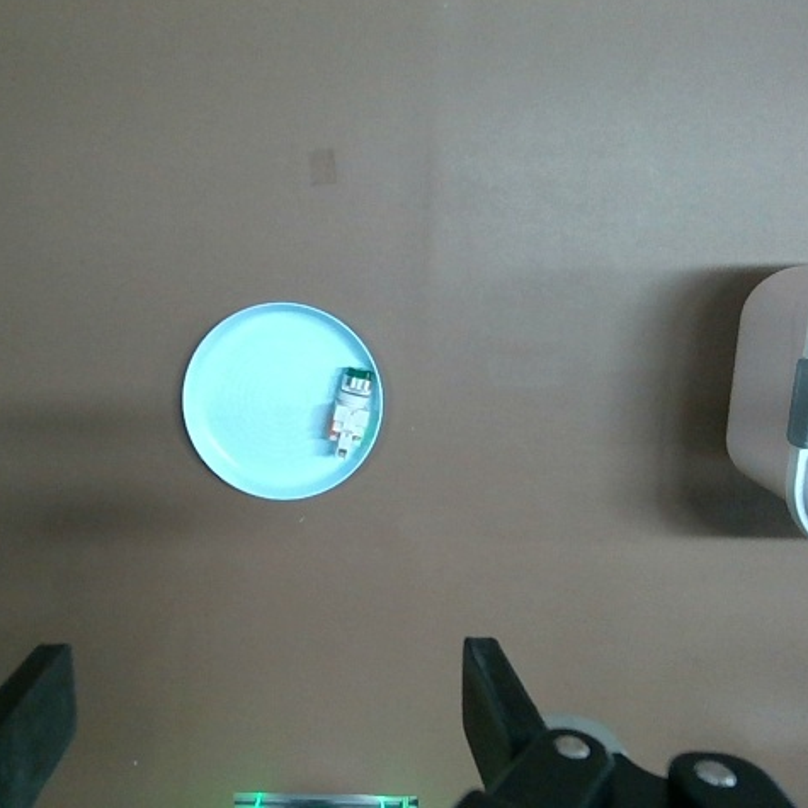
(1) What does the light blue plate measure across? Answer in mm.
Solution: I'd say 185 millimeters.
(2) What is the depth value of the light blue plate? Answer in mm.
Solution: Its depth is about 619 millimeters.
